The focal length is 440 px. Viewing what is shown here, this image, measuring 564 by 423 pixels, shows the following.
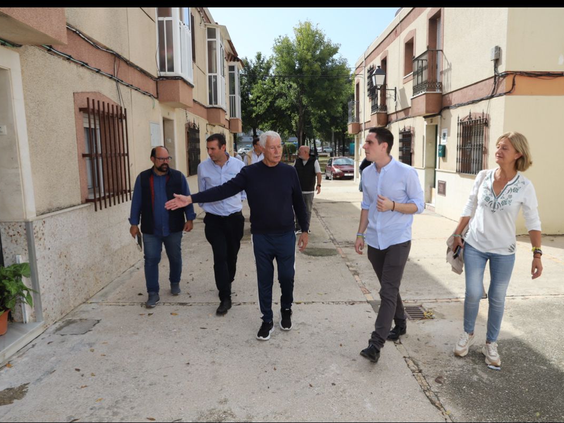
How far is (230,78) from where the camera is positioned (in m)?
20.3

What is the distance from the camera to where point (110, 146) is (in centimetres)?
597

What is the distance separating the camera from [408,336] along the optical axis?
406cm

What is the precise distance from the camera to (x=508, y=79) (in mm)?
7962

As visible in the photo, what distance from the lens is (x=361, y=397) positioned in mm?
3046

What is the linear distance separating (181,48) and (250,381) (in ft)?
25.0

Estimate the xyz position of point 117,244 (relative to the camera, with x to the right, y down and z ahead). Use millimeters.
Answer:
(-2261, 458, 6074)

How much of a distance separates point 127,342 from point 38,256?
119 cm

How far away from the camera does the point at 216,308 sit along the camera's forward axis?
4.75 metres

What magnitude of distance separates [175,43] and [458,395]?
7996 millimetres

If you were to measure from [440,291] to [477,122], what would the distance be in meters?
5.23

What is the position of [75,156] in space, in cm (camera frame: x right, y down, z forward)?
(-236, -63, 506)

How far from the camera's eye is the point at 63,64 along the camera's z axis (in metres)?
4.79

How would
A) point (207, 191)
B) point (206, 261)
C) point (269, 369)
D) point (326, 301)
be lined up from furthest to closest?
point (206, 261) > point (326, 301) > point (207, 191) > point (269, 369)

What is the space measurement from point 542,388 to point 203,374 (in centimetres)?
252

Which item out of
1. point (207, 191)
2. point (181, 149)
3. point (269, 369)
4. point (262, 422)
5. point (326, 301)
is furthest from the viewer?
point (181, 149)

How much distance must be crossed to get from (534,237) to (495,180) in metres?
0.54

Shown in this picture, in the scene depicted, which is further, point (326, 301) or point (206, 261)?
point (206, 261)

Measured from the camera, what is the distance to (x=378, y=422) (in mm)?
2783

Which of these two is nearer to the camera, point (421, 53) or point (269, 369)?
point (269, 369)

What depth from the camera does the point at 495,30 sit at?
27.0 ft

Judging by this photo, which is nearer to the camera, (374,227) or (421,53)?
(374,227)

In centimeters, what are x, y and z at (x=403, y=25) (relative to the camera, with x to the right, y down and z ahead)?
(393, -604, 1417)
